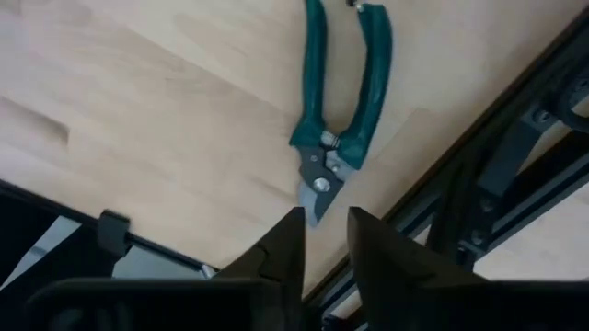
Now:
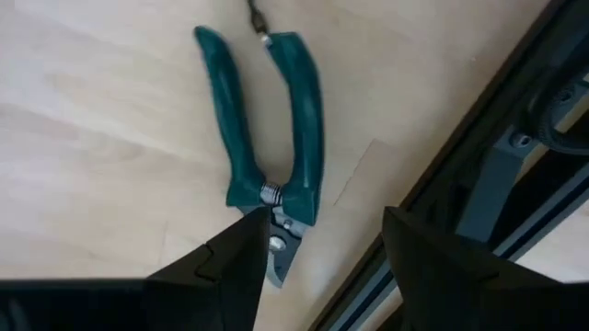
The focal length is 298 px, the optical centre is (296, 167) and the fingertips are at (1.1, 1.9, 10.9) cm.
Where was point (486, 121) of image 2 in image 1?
[516, 99]
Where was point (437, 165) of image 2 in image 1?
[467, 137]
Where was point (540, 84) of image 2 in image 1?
[564, 70]
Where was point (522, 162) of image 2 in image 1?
[539, 136]
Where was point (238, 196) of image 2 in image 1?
[301, 136]
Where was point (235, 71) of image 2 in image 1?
[325, 31]
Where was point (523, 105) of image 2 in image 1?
[549, 86]
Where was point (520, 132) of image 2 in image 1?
[542, 109]
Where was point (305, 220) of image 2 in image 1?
[353, 164]
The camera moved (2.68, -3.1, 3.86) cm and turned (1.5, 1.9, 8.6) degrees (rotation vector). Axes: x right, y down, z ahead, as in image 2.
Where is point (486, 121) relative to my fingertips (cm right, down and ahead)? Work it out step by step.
In image 1: (516, 99)
Lens distortion: small
With the camera's turn undone = (516, 99) rotated by (-1.5, -1.9, -8.6) degrees = (488, 78)
Disparity in y = 78 - 121 = -43 px
Pixels from centre = 78 - 167 = -89 px
Depth = (focal length * move down - pixels from centre * move ahead) / disparity = (298 * (-3.1) - (-89) * 3.86) / (-43) = (-923.8 - (-343.54)) / (-43) = -580.26 / (-43) = 13.5 cm
Right of the camera = (x - centre x) * depth / focal length = (486 - 296) * 13.5 / 298 = 8.6 cm
Down from the camera = (y - centre y) * depth / focal length = (121 - 167) * 13.5 / 298 = -2.1 cm
Offset = (right, down, depth) - fingertips = (8.6, -2.1, 13.5) - (1.1, 1.9, 10.9) = (7.5, -4.0, 2.6) cm
Between the fingers? no
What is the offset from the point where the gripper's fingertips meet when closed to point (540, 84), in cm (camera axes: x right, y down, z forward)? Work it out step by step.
In image 1: (564, 70)
Lens distortion: small
With the camera's turn undone = (564, 70) rotated by (-1.5, -1.9, -8.6) degrees = (528, 44)
Disparity in y = 44 - 84 = -40 px
Pixels from centre = 44 - 167 = -123 px
Depth = (focal length * move down - pixels from centre * move ahead) / disparity = (298 * (-3.1) - (-123) * 3.86) / (-40) = (-923.8 - (-474.78)) / (-40) = -449.02 / (-40) = 11.2 cm
Right of the camera ~ 9.3 cm
Down from the camera ~ -3.2 cm
Offset = (right, down, depth) - fingertips = (9.3, -3.2, 11.2) - (1.1, 1.9, 10.9) = (8.2, -5.1, 0.3) cm
Between the fingers? no
